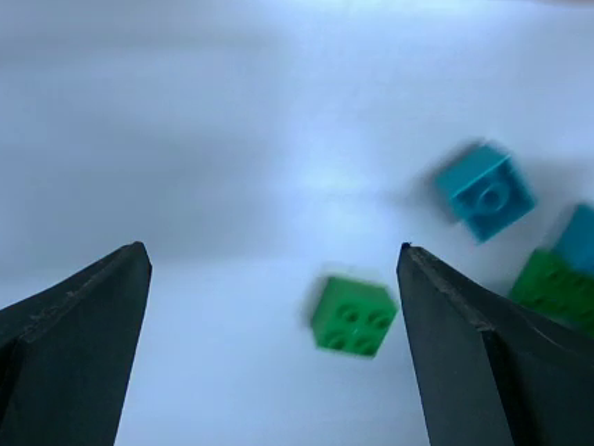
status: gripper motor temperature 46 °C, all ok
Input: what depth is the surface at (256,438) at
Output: 30.9 centimetres
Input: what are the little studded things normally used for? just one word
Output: building
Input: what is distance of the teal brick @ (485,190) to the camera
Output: 23.7 centimetres
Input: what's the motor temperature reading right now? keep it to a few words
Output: 46 °C
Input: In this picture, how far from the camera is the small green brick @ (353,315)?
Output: 26.0 centimetres
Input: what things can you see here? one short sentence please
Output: there are some green and teal toy bricks on a white surface, plus two dark gripper fingers.
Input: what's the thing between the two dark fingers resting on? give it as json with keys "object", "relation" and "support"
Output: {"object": "green brick", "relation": "on", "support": "white surface"}
